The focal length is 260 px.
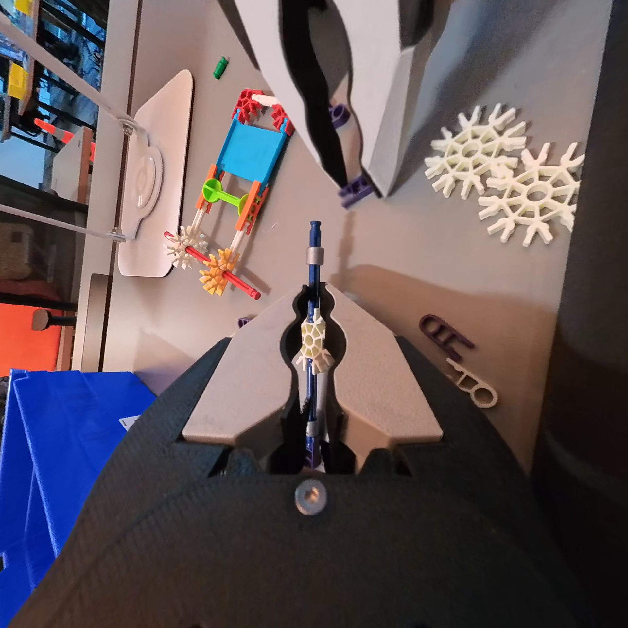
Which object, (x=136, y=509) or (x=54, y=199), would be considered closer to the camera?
(x=136, y=509)

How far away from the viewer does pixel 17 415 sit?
267 mm

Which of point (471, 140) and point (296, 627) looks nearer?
point (296, 627)

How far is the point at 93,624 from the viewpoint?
36 mm

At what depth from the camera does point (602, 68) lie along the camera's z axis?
9.0cm

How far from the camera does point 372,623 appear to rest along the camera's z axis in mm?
36

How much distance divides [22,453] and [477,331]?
0.435m

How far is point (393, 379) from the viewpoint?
3.08 inches

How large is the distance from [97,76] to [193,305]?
5056 mm

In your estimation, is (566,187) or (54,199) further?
(54,199)

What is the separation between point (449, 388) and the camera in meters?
0.075

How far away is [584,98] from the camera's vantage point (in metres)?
0.098

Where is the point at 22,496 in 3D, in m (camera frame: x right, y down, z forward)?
(-0.317, 0.199, 0.286)

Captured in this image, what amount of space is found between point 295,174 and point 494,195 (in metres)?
0.126

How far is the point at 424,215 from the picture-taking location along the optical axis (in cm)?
13.1

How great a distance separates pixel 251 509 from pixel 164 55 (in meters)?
0.484

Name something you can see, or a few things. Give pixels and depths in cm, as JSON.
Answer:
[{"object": "table", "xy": [425, 244], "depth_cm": 13.0}, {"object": "blue rod", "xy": [315, 235], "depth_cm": 14.2}, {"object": "cream connector", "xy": [313, 343], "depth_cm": 14.9}]

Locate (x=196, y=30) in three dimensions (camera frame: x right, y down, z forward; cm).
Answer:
(-12.5, -30.1, 28.0)
